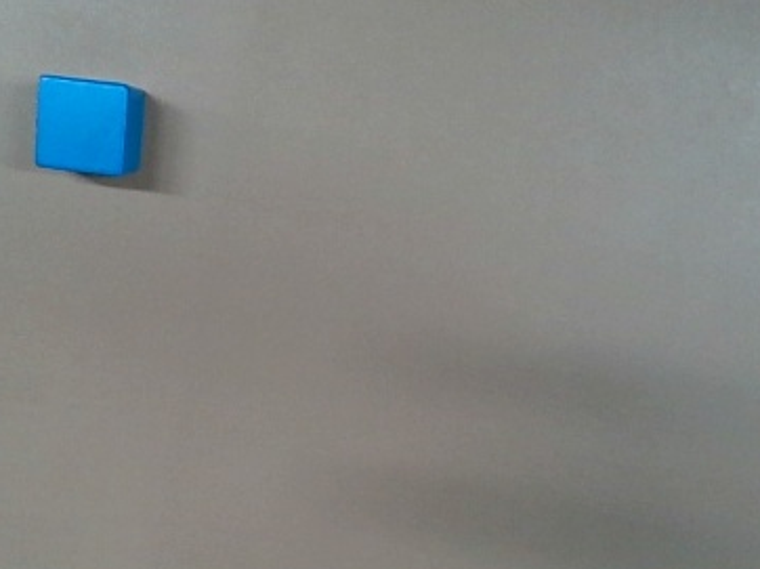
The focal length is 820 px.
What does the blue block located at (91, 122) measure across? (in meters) 0.056 m
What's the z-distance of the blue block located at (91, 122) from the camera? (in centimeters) 43.9 cm
